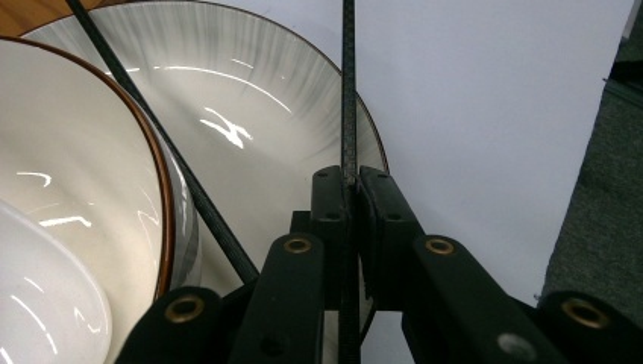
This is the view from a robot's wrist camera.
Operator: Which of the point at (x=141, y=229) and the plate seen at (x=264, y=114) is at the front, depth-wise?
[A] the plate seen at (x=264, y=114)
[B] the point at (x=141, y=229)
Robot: B
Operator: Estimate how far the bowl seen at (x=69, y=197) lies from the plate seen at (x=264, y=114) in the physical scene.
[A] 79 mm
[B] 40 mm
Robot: A
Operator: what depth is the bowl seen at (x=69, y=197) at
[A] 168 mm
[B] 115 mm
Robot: B
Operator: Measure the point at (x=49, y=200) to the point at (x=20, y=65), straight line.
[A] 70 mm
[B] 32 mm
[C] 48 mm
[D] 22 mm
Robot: C
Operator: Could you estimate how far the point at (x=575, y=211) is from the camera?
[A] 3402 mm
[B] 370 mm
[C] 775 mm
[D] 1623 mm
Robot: C
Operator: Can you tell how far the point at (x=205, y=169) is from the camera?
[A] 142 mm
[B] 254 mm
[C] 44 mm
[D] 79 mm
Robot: A
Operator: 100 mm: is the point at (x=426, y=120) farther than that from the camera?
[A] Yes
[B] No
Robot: A
